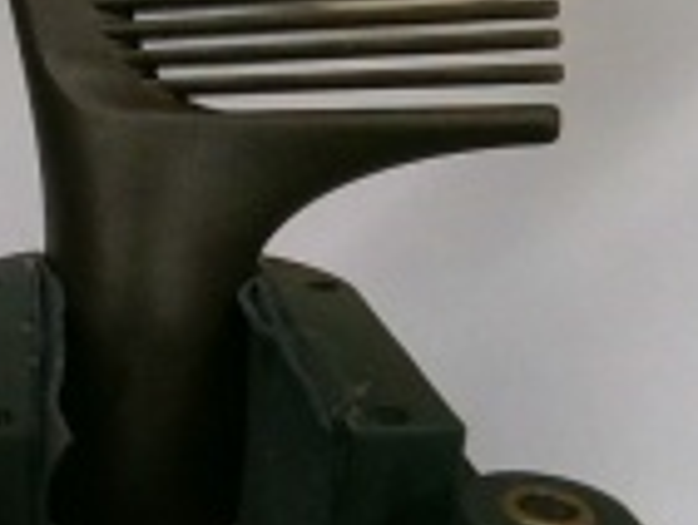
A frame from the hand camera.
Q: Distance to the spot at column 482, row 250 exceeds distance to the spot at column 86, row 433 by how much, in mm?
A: approximately 106 millimeters
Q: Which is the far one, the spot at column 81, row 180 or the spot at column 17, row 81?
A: the spot at column 17, row 81
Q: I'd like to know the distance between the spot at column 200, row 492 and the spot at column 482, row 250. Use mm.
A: approximately 113 millimeters
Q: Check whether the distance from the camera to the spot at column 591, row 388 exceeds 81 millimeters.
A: yes
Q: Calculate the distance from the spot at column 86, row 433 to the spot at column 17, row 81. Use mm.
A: approximately 133 millimeters
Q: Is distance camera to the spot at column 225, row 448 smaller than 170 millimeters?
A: yes
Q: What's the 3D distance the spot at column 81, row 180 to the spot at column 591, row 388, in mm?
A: approximately 116 millimeters
